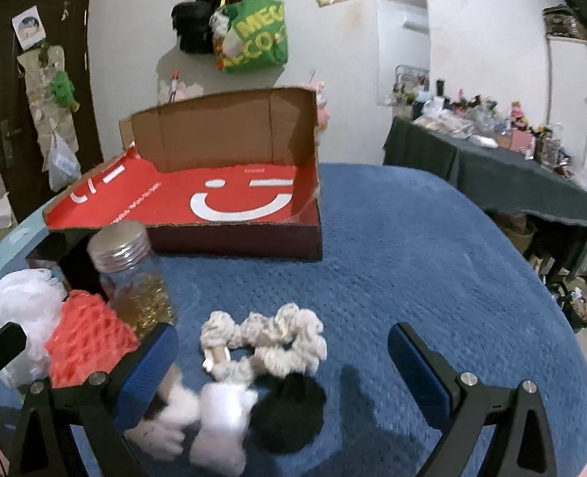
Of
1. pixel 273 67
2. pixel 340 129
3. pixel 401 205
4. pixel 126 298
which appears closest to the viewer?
pixel 126 298

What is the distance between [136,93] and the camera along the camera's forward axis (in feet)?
3.714

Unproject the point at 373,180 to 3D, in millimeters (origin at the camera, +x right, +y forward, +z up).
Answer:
(130, 392, 95)

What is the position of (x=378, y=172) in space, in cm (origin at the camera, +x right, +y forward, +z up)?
(15.1, 42.7, 11.8)

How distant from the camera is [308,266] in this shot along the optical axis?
0.219m

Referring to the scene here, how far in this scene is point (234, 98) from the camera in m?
0.374

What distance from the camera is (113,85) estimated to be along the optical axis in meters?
1.080

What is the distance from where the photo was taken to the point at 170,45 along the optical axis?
97.9 centimetres

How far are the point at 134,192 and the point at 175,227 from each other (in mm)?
249

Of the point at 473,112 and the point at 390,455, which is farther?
the point at 473,112

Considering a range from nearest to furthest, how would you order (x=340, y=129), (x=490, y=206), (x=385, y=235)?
(x=385, y=235) < (x=490, y=206) < (x=340, y=129)

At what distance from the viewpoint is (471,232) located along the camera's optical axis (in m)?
0.262

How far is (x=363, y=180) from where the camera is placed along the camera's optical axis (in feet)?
1.290

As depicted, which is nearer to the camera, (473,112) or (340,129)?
(473,112)

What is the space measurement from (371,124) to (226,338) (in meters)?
1.337

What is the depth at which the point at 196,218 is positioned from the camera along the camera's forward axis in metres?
0.287

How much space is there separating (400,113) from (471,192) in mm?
689

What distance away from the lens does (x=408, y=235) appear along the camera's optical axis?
0.258 m

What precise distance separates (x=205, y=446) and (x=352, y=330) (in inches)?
4.61

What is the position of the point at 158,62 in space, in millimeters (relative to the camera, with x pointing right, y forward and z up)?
(-739, 1032, 1011)

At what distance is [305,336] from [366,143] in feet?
4.378

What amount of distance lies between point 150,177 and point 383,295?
0.442 metres

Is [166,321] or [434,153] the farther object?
[434,153]
